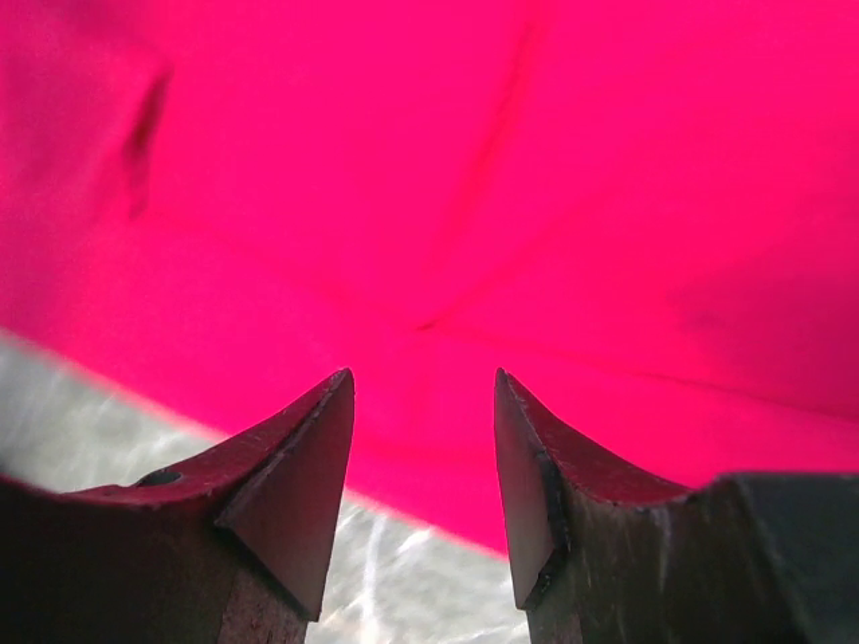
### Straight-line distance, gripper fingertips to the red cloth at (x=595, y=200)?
About 0.136 m straight-line.

